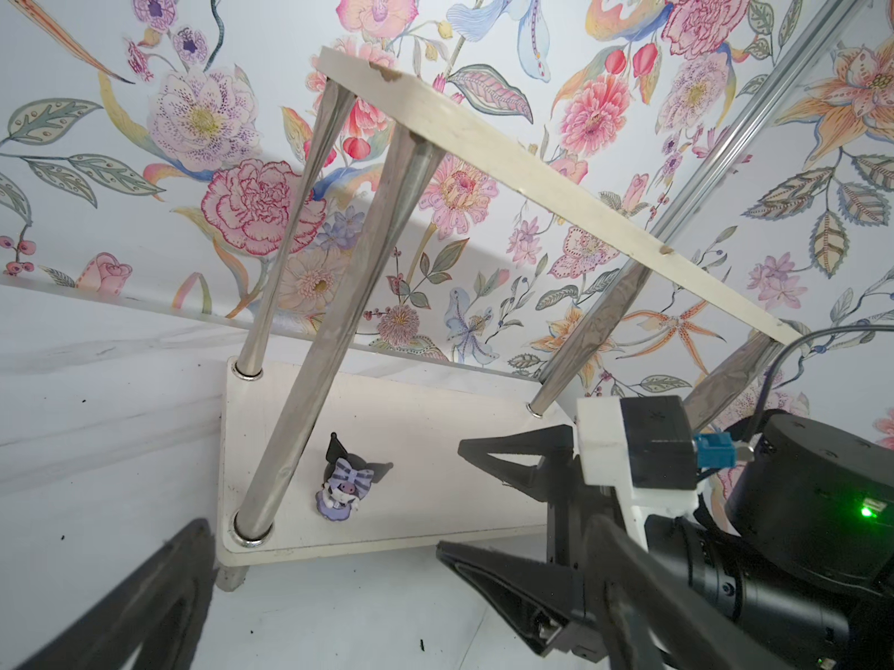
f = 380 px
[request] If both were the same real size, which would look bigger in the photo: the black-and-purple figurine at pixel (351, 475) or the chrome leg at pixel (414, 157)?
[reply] the chrome leg
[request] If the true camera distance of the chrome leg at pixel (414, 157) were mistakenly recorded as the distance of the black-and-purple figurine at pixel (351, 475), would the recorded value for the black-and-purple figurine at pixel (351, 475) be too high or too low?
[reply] too low
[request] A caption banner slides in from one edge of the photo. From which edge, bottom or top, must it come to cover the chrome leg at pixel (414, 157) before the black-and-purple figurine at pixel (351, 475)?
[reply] top
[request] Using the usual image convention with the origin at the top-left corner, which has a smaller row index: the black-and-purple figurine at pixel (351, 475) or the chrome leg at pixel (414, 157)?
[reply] the chrome leg
